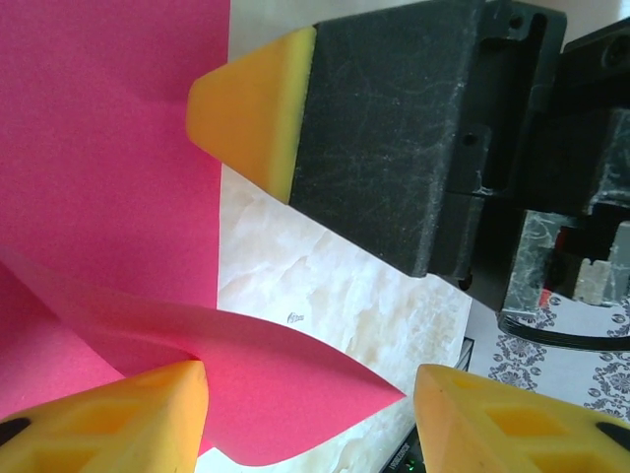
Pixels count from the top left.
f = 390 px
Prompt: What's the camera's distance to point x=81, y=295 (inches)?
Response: Approx. 3.7 in

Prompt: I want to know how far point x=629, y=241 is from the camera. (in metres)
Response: Approx. 0.071 m

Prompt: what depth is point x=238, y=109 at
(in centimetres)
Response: Approx. 8.9 cm

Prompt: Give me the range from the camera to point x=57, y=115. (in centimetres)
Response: Approx. 8.7 cm

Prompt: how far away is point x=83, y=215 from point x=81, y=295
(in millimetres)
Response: Approx. 20 mm

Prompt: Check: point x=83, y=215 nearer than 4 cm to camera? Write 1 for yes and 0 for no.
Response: 0

